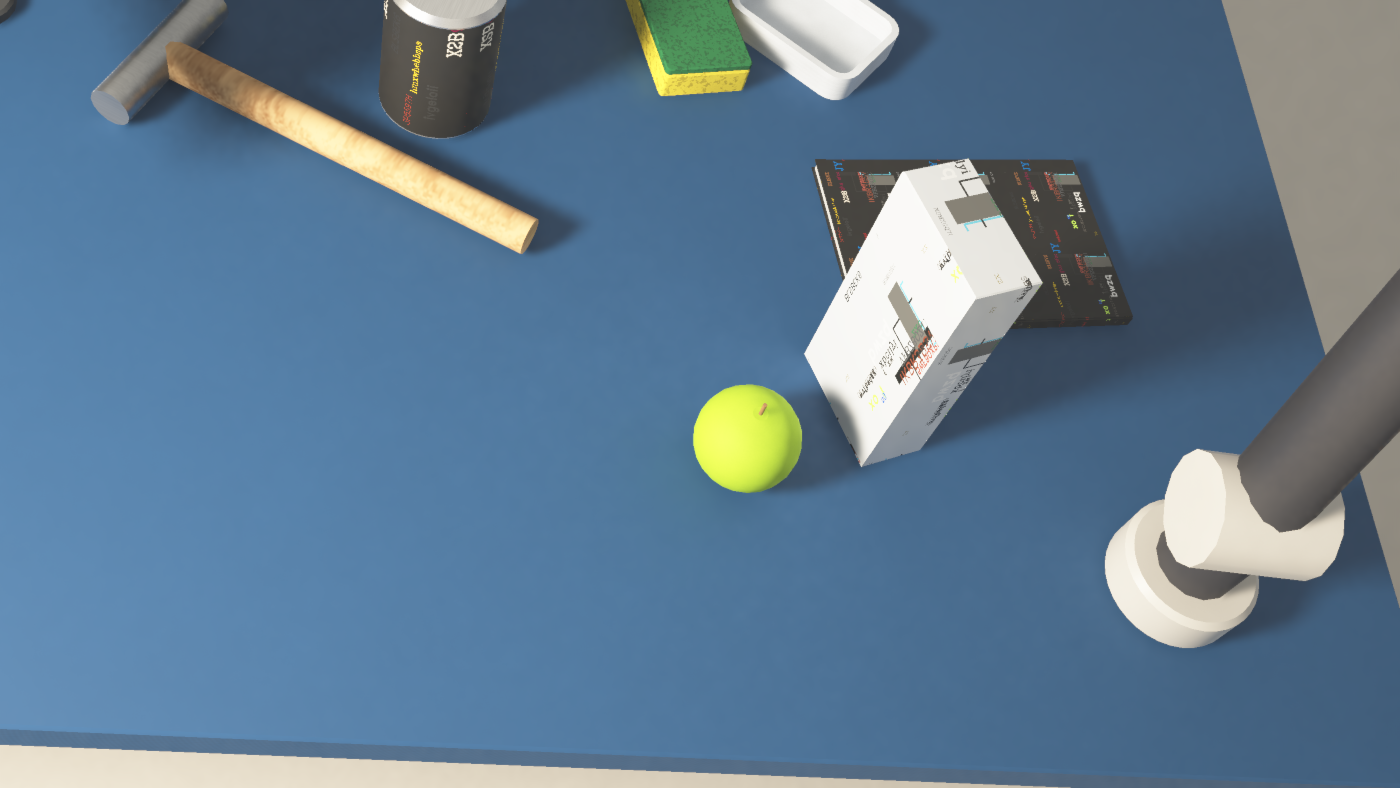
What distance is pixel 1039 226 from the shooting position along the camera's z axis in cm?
105.0

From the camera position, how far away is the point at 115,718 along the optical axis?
74.3 cm

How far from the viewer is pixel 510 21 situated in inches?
41.25

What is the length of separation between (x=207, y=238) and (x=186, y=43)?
0.463 feet

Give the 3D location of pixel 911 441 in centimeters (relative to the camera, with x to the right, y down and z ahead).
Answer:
(13.2, 3.0, 91.8)

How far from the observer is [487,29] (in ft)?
2.969

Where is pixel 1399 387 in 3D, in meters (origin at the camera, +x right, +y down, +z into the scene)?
(0.342, -0.003, 0.722)

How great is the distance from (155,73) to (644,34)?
0.332 m

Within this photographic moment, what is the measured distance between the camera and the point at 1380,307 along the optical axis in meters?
0.717

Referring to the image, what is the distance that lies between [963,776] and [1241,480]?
0.752 feet

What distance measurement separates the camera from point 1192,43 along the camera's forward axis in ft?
3.962

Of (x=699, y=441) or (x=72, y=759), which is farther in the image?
(x=72, y=759)

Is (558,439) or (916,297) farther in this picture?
(558,439)

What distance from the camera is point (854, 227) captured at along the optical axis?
101.0 centimetres

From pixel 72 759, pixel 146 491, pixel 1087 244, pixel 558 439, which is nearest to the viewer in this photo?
pixel 146 491

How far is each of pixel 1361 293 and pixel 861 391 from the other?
5.356ft

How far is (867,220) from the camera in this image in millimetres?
1016

